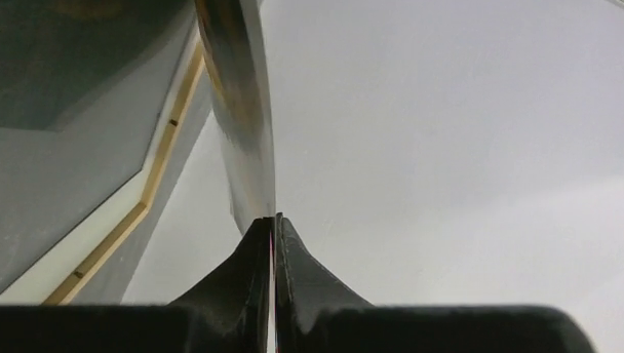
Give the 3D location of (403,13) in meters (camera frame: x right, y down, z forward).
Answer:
(0.133, -0.239, 0.662)

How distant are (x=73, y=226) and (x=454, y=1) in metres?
0.606

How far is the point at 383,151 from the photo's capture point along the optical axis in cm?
67.9

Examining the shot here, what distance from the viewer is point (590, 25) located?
0.690m

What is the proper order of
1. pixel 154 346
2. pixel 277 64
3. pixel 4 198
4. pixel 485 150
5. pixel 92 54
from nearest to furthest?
pixel 154 346 → pixel 4 198 → pixel 92 54 → pixel 277 64 → pixel 485 150

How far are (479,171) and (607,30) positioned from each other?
279 millimetres

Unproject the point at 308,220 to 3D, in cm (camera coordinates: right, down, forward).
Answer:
(-0.7, 6.6, 67.6)

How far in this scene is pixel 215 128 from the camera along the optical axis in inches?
25.13

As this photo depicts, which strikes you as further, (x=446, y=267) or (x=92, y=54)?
(x=446, y=267)

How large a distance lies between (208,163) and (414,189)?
0.312 meters

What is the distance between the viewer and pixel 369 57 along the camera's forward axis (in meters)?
0.662

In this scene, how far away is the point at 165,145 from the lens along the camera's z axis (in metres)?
0.406

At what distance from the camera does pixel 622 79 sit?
2.293ft

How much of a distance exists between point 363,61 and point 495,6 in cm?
21.1

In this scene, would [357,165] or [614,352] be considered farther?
[614,352]

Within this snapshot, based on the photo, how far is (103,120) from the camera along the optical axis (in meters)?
0.256

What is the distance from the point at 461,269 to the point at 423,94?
276 millimetres

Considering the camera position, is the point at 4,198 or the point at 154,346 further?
the point at 4,198

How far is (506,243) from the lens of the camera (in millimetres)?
711

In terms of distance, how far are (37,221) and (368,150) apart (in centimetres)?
50.8

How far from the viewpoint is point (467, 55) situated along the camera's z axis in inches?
26.74

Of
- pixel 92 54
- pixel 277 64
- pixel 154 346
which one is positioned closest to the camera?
pixel 154 346

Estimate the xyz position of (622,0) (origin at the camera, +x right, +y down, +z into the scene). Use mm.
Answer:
(443, -252, 669)
